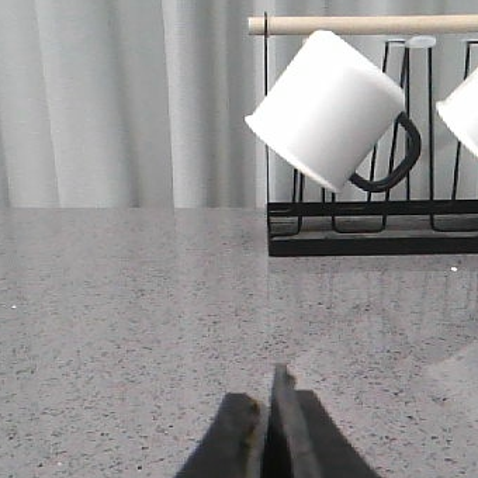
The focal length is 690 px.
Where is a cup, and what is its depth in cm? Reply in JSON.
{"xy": [325, 114], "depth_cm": 48.5}
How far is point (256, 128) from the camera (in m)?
0.504
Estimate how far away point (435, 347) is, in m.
0.391
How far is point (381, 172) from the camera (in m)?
0.592
